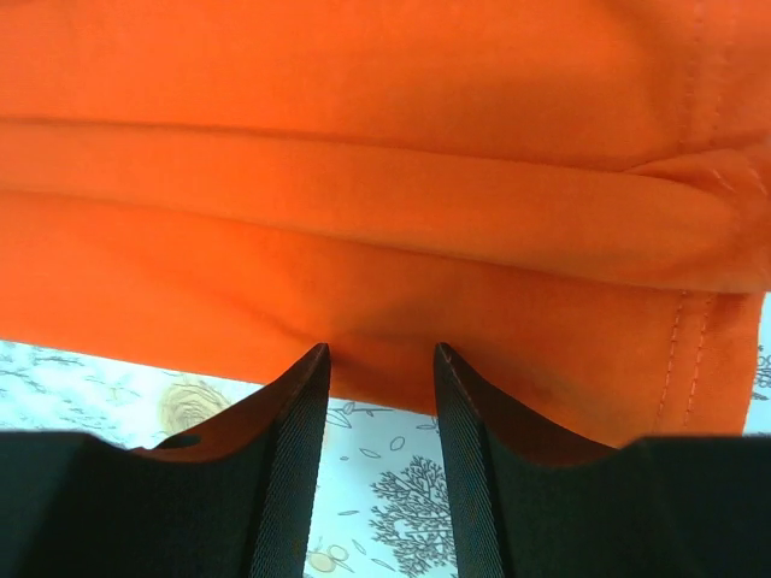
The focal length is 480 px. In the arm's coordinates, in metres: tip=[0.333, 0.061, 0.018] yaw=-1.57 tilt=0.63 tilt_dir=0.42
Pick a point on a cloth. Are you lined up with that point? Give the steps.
Cloth: at (363, 145)
Where the gripper would land if lowered vertically: (388, 346)
Offset right in the image ≈ -0.007 m
Offset up in the image ≈ 0.063 m
Image right, in the arm's axes = (cos(yaw), sin(yaw)) = (cos(-1.57), sin(-1.57)) = (0.001, -1.000)
Image up, in the arm's axes = (-sin(yaw), cos(yaw)) = (1.000, 0.001)
Move = offset right × image right + offset up × image up = -0.007 × (0.001, -1.000) + 0.063 × (1.000, 0.001) = (0.063, 0.007) m
Goal = tip + move = (0.333, 0.061) + (0.063, 0.007) = (0.396, 0.068) m
Distance to move = √(0.063² + 0.007²) = 0.063 m
Lined up (within 0.02 m)? 0.063 ≥ 0.02, so no
